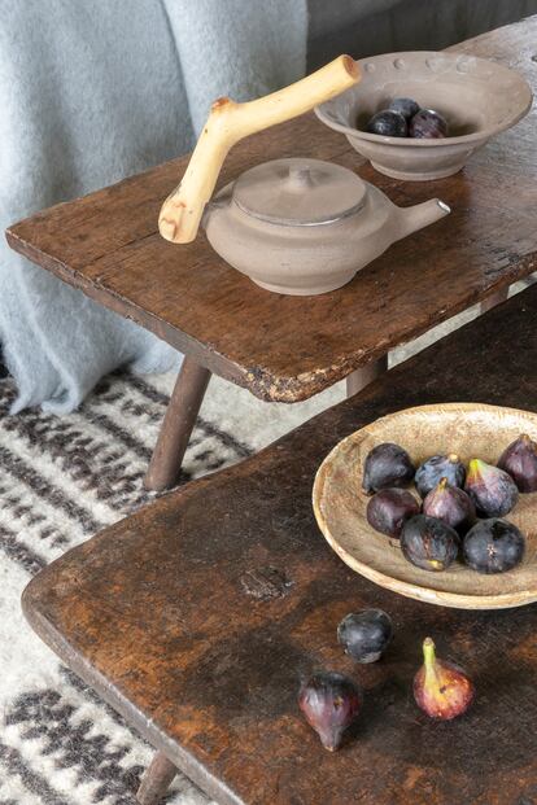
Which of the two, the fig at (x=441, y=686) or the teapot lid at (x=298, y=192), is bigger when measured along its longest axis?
teapot lid
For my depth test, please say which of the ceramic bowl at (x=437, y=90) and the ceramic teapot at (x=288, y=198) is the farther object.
ceramic bowl
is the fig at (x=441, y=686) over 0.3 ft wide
No
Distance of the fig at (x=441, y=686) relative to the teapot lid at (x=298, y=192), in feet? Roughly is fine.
2
